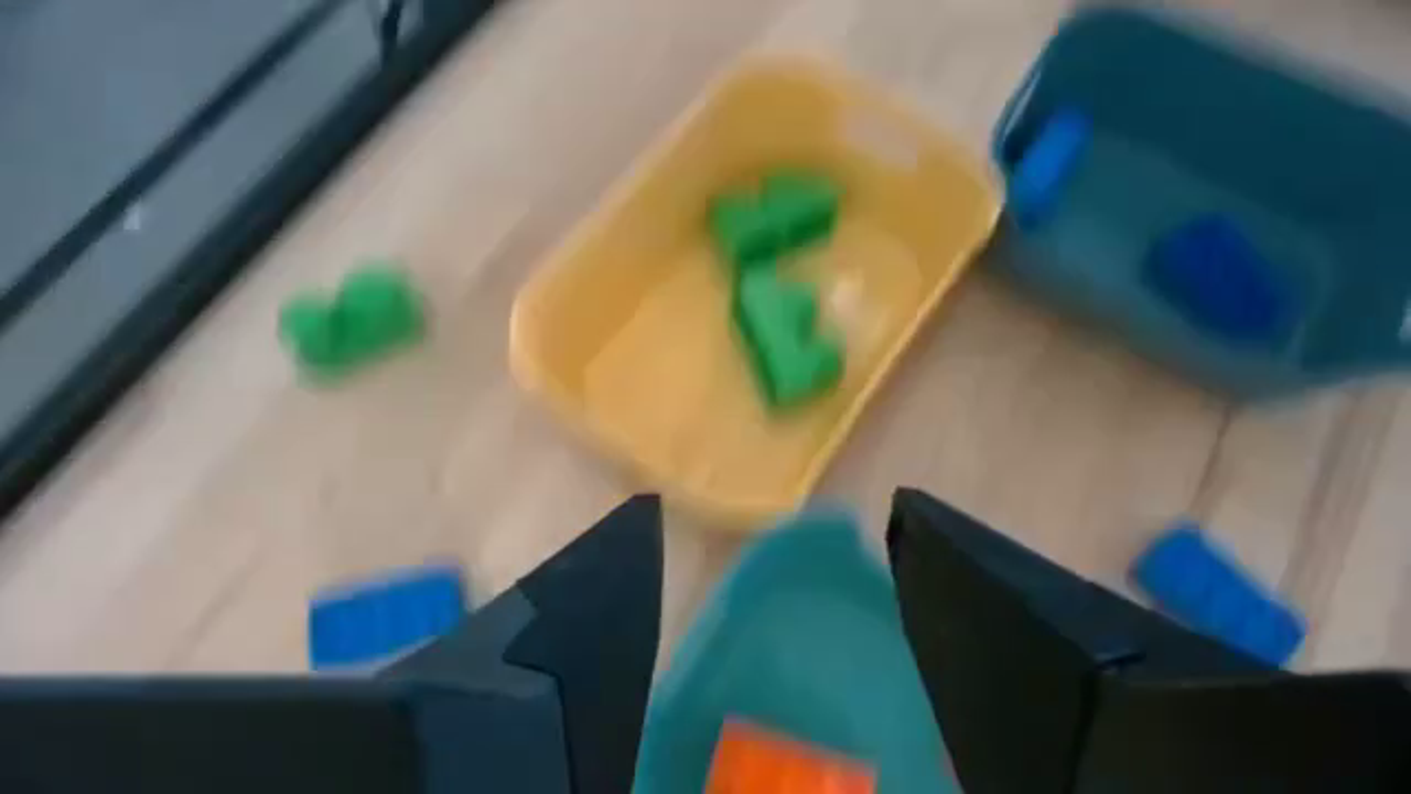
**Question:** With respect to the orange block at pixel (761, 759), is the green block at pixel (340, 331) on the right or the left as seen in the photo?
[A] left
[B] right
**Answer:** A

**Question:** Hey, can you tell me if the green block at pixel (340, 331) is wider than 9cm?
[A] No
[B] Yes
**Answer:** A

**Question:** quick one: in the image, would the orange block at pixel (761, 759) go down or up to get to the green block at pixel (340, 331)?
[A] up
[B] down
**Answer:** A

